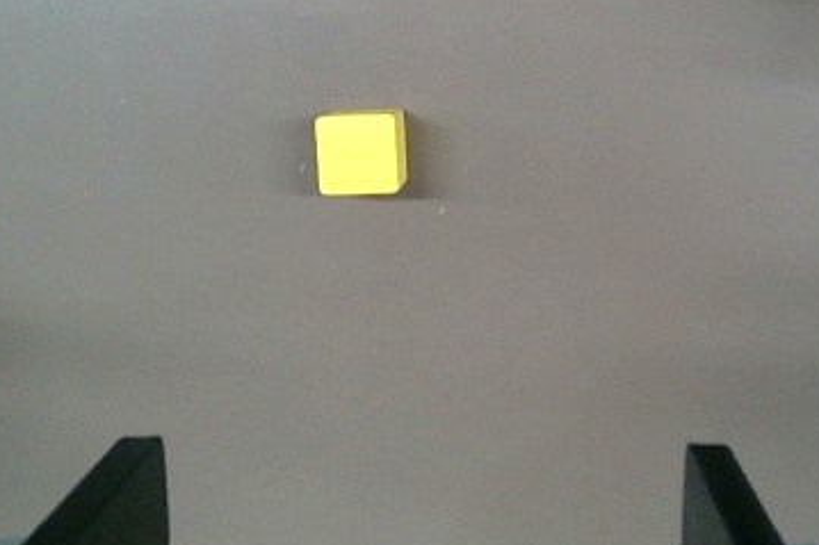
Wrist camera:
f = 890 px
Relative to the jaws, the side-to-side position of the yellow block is 66 mm left.
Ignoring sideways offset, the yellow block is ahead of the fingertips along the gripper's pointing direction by 385 mm.
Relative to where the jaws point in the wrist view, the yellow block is 10 mm up.
